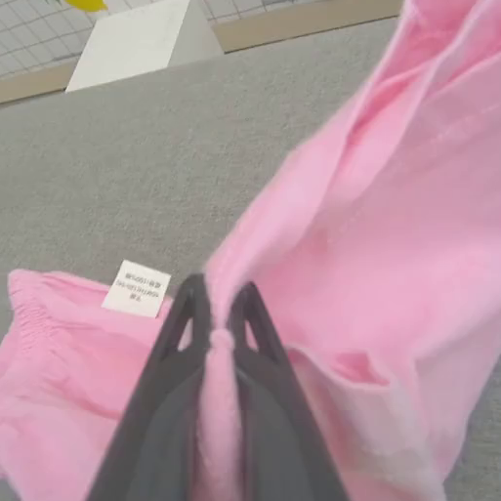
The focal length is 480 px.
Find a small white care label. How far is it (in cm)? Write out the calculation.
Pixel: (139, 288)
Edge pixels: (129, 313), (144, 266)
Apparent span = sqrt((144 - 129)^2 + (313 - 266)^2) = 49 px
True span: about 2.3 cm
Distance from the camera = focal length * true span / apparent span = 480 * 2.3 / 49 = 22.5 cm
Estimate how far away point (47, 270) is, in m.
0.307
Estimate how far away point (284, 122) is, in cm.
28.9
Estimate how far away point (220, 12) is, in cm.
87.1
